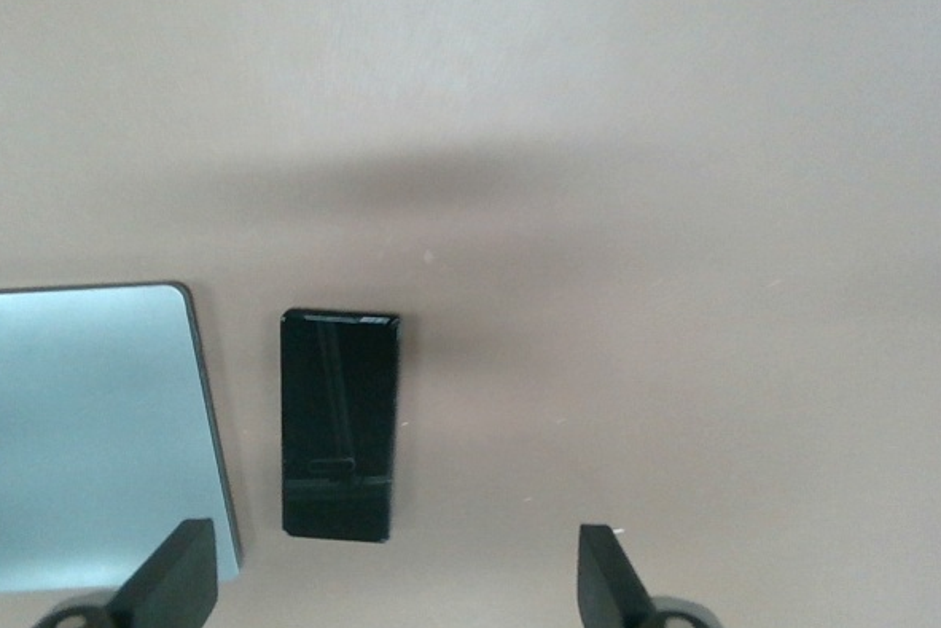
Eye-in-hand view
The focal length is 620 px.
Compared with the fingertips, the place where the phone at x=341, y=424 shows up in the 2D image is higher.
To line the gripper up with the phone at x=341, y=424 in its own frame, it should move 5.2cm left and 3.6cm down.
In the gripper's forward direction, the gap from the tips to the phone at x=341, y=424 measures 22.1cm.
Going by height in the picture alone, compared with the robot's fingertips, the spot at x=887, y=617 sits lower.
